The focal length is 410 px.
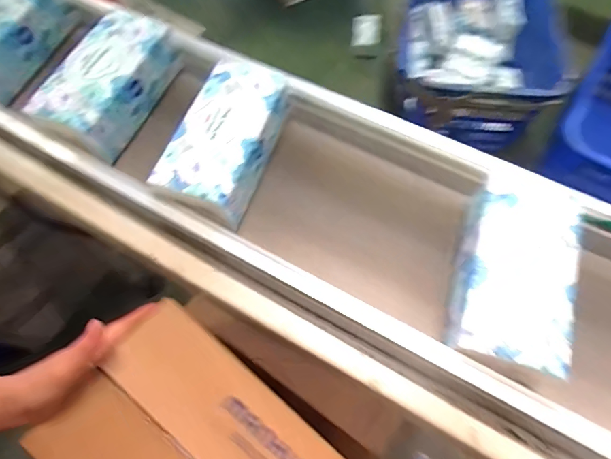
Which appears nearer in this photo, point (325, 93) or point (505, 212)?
point (505, 212)

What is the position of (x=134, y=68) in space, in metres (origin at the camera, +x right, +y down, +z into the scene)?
(-0.193, -0.182, 0.461)

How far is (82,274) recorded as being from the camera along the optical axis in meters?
0.974

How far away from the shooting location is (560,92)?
3.901ft

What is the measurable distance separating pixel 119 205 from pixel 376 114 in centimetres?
31.9

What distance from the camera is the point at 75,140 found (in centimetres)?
44.3

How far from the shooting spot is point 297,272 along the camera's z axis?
1.374ft

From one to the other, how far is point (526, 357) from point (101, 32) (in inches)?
20.70

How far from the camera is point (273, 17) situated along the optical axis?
4.819ft

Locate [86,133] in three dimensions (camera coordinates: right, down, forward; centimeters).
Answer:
(-22.9, -10.1, 42.8)

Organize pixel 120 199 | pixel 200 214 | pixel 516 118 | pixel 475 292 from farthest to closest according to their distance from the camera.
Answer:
pixel 516 118 > pixel 120 199 > pixel 200 214 > pixel 475 292

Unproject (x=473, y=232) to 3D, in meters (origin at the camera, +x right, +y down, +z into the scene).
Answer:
(0.164, 0.003, 0.400)

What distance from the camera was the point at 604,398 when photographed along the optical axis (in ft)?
1.264

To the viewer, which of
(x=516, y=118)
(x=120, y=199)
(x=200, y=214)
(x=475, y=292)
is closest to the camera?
(x=475, y=292)

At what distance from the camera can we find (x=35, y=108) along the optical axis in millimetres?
424

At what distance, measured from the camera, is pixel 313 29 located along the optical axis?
1569 millimetres

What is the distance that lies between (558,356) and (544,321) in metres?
0.028

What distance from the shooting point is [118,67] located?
0.440 m

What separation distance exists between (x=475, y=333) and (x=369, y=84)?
4.593 feet

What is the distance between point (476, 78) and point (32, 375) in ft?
4.766

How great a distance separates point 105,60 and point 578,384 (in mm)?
576

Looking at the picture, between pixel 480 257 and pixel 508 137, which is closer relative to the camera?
pixel 480 257

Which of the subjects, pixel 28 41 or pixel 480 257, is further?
pixel 28 41
